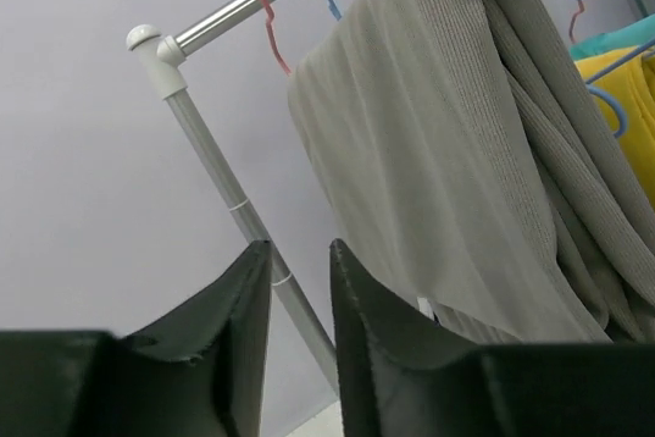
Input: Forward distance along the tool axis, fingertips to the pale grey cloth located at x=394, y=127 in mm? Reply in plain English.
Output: Around 81 mm forward.
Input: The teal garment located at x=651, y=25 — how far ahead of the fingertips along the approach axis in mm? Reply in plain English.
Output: Looks like 289 mm.
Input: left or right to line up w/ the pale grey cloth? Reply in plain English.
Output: Right.
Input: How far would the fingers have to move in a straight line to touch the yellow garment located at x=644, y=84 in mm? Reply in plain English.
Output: roughly 355 mm
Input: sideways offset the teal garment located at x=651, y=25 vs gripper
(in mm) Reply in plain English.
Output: For the teal garment located at x=651, y=25: 303 mm right.
